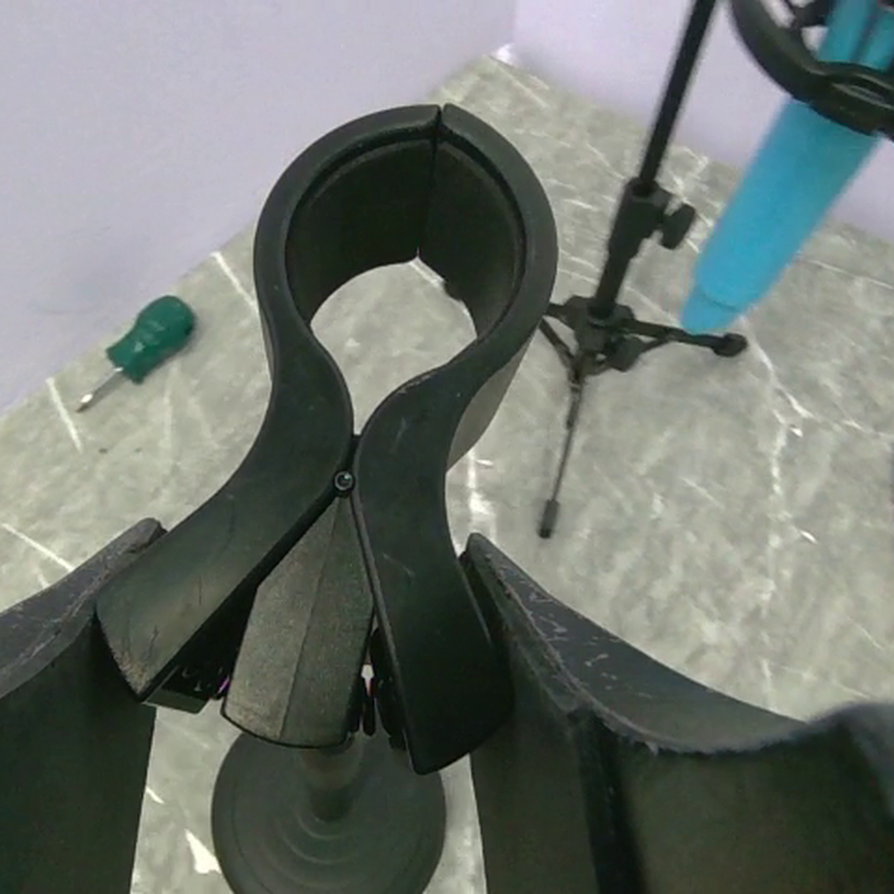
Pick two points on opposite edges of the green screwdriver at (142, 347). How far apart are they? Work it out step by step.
Actual size ≈ 9.5 cm
Opposite edges: (80, 410), (185, 305)
Size in the image = √((185 - 80)² + (410 - 305)²) = 148 px
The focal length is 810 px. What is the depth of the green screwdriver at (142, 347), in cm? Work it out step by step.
Depth = focal length × actual size / size in the image = 810 × 9.5 / 148 = 52.0 cm
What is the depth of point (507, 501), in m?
0.47
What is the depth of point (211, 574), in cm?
10.0
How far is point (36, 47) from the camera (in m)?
0.40
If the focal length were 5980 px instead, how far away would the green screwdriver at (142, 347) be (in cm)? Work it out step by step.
Depth = focal length × actual size / size in the image = 5980 × 9.5 / 148 = 383.9 cm
